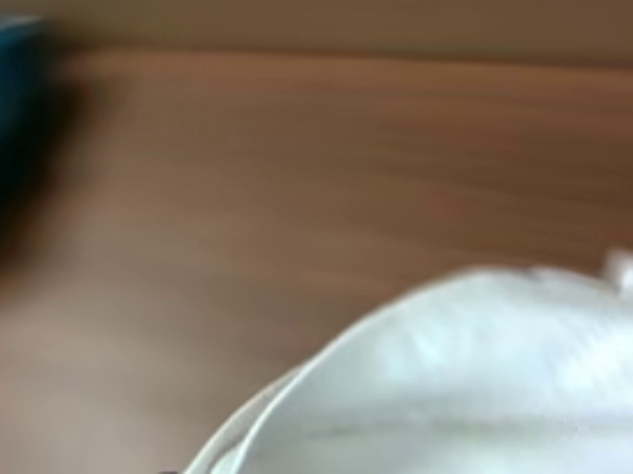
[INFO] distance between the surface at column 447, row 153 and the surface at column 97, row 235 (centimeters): 24.1
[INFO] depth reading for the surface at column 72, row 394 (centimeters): 44.8
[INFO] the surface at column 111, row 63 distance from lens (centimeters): 60.4
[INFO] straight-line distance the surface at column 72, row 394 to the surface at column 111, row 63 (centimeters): 28.9
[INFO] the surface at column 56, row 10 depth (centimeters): 60.6
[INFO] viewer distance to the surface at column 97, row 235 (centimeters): 51.1
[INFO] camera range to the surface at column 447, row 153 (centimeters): 47.7
